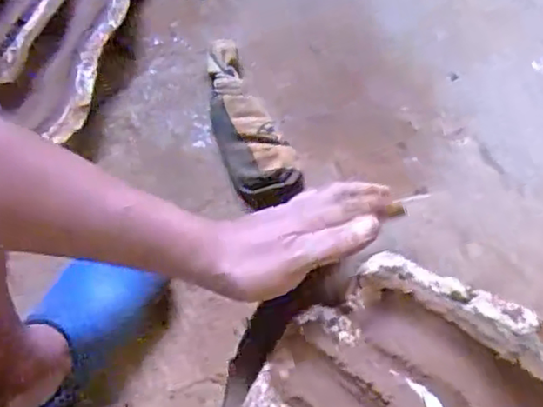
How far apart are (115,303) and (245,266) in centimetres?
36.7

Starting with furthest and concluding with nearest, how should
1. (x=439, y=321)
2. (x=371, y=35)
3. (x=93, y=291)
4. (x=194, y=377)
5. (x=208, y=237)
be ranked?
(x=371, y=35)
(x=194, y=377)
(x=93, y=291)
(x=439, y=321)
(x=208, y=237)

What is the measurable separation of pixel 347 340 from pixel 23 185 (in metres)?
0.25

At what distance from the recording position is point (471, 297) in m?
0.45

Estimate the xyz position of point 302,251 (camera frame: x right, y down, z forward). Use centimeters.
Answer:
(2.0, 3.1, 40.8)

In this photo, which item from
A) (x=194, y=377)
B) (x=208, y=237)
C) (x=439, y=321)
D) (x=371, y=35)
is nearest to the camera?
(x=208, y=237)

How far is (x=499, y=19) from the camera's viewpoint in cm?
100.8

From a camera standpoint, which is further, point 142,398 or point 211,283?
point 142,398

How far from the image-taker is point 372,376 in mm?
442

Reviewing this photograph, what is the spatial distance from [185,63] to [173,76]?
0.081ft

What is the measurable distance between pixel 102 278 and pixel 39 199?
0.33m

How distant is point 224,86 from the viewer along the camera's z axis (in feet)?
2.62

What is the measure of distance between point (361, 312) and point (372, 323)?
0.035ft

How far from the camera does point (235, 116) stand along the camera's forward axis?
799mm

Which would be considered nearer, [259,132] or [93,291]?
[93,291]

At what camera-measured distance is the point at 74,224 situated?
1.336 feet

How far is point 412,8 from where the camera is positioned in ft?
3.11

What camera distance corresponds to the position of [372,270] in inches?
18.21

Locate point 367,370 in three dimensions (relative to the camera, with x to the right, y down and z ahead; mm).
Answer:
(67, 115, 444)

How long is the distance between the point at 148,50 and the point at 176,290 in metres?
0.34

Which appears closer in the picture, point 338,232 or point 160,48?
point 338,232

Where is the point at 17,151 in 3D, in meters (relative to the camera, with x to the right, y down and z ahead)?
(-0.162, -0.033, 0.372)

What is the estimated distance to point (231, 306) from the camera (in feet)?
2.61
